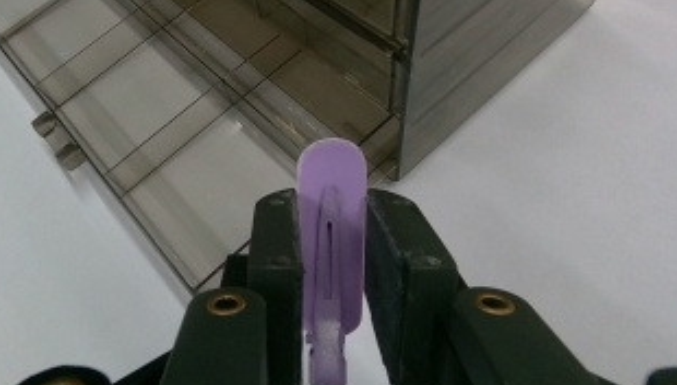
| nearest pick (point (134, 311), point (326, 176)) | Point (326, 176) |
| small purple clip position in the image | (330, 243) |
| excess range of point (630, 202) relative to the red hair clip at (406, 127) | Red hair clip not found |
